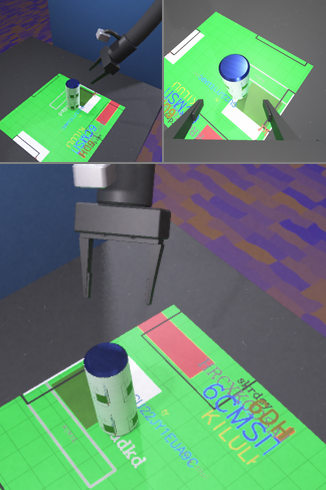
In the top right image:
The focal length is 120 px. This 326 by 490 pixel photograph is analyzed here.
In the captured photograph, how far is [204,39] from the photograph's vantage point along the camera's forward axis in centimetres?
38.4

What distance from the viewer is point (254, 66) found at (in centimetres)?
34.6

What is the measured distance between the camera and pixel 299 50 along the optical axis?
36.6 cm

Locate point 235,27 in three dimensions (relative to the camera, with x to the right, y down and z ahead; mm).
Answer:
(-33, -182, 402)

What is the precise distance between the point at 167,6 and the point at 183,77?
32.5cm

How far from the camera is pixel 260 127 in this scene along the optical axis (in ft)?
0.937

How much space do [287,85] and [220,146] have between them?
0.295 m

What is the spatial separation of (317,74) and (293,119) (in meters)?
0.145

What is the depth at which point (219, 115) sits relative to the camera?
0.296 m

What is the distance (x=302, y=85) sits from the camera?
325mm

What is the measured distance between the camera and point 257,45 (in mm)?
373

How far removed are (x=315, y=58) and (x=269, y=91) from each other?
0.554 ft

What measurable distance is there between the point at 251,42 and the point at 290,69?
142 millimetres

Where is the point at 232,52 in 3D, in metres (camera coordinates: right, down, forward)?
(-0.040, -0.087, 0.364)

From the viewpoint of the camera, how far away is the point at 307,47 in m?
0.369

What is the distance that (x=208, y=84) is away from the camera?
32.6cm

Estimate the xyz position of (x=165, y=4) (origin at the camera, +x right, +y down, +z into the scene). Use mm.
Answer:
(-314, -301, 450)

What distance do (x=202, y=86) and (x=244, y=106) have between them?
128 millimetres
